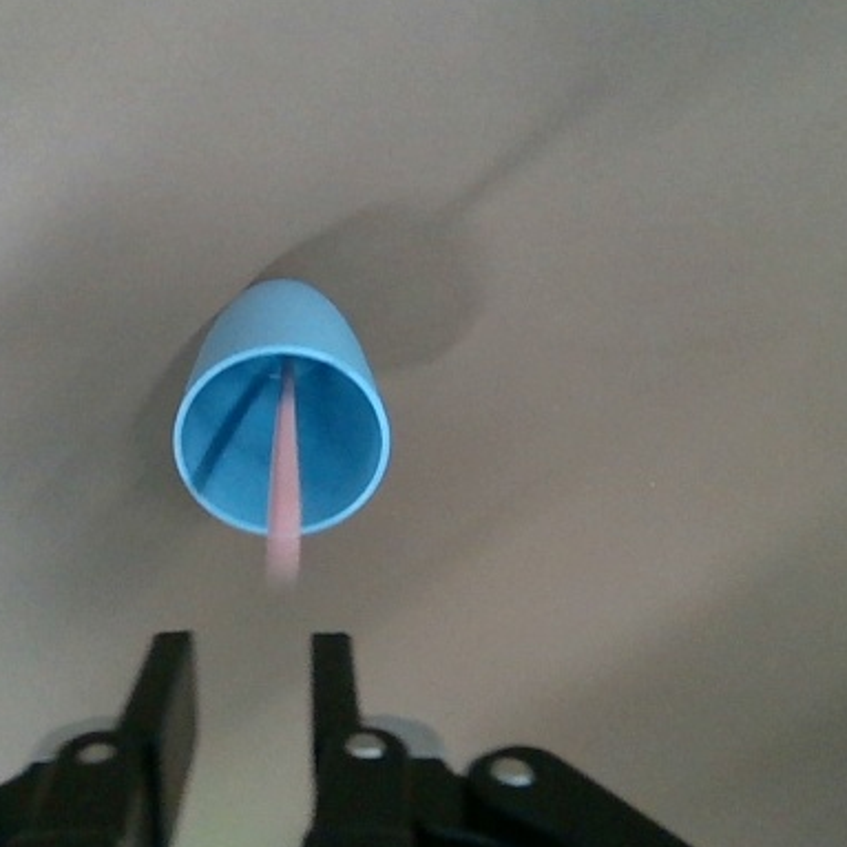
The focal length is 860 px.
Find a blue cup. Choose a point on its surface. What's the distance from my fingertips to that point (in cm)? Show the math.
Where the fingertips would meet: at (252, 675), depth ≈ 16.4 cm
Blue cup: at (242, 410), depth ≈ 36.1 cm
Ahead = object depth - fingertip depth = 36.1 - 16.4 = 19.7 cm
Right of the fingertips ≈ -1.7 cm
Down from the fingertips ≈ -4.0 cm
Straight-line distance = √(ahead² + right² + down²) = √(19.7² + (-1.7)² + (-4.0)²) = 20.2 cm
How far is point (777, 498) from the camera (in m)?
0.447
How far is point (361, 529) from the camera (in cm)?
44.6
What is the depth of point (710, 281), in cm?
39.3
